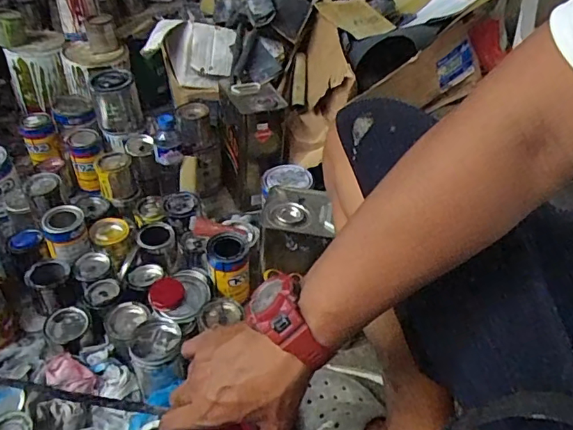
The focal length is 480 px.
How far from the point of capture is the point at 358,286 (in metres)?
0.370

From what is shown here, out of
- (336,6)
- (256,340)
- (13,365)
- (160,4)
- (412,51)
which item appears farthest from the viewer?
(160,4)

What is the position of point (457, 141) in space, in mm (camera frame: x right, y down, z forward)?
(107, -46, 312)

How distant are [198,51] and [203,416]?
0.826 m

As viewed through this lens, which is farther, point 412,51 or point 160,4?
point 160,4

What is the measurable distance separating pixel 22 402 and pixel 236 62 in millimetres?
732

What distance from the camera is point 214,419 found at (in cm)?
40.6

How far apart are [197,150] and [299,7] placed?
1.259 ft

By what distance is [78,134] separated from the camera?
41.36 inches

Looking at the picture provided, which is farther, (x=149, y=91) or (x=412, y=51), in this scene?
(x=149, y=91)

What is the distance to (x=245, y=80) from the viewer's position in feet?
3.360

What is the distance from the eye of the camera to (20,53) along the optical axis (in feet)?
3.836

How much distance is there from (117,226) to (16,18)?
0.679 m

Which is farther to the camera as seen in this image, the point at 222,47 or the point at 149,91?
the point at 149,91

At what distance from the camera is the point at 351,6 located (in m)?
1.051

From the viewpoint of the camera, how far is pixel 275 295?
1.300 feet

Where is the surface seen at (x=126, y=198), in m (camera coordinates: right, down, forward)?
(-0.336, -0.034, 1.002)

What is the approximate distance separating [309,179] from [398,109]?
44.9cm

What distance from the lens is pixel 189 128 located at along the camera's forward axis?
101.3 centimetres

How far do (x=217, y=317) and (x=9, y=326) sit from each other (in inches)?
13.89

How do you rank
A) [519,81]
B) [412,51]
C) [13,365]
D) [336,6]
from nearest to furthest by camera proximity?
1. [519,81]
2. [13,365]
3. [412,51]
4. [336,6]

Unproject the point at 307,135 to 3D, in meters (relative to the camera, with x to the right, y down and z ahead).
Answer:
(0.044, -0.166, 1.023)

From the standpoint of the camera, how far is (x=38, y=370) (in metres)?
0.721
